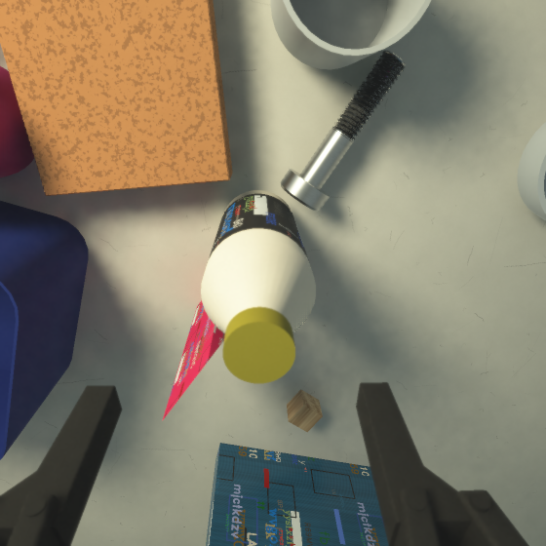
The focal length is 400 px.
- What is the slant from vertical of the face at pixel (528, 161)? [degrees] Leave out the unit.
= 5
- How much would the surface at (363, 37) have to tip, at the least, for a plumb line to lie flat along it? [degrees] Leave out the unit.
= 90
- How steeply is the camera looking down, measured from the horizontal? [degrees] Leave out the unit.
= 67
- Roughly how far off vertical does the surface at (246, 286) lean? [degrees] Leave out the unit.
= 26
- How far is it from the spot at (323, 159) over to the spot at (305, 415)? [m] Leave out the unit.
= 0.242
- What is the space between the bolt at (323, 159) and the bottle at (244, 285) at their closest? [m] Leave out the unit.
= 0.010
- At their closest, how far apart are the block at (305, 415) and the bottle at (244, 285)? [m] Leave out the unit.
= 0.144
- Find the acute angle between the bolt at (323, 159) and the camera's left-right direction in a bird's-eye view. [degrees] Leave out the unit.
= 56
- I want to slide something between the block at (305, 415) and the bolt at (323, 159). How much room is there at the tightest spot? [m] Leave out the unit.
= 0.189
